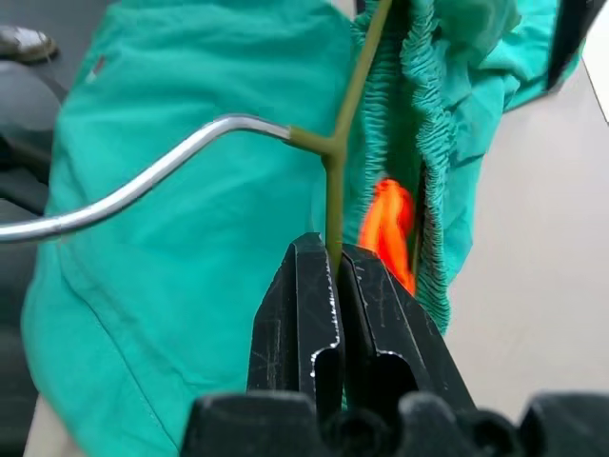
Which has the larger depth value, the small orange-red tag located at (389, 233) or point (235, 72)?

Point (235, 72) is the farther one.

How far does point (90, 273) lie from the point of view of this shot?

The depth is 17.0 cm.

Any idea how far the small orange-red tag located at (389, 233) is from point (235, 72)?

Somewhere around 16.6 cm.

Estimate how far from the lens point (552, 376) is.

Roughly 20.8 cm.

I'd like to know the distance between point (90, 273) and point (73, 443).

Somewhere around 7.1 cm.

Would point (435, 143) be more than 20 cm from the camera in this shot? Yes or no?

No.

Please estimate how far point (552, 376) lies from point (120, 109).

Around 28.3 cm, point to point.

